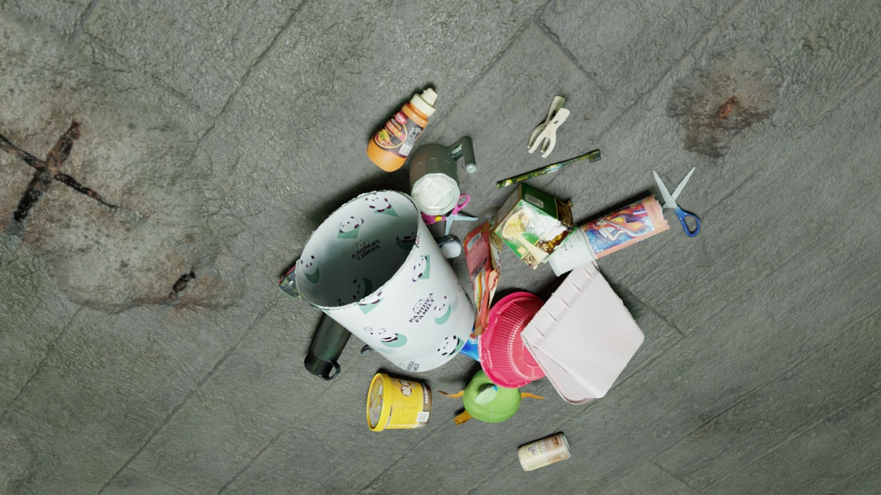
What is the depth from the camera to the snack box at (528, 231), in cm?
110.5
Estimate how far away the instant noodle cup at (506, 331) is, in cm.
122.0
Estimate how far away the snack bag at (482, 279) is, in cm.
109.4
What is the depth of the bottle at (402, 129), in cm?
101.7
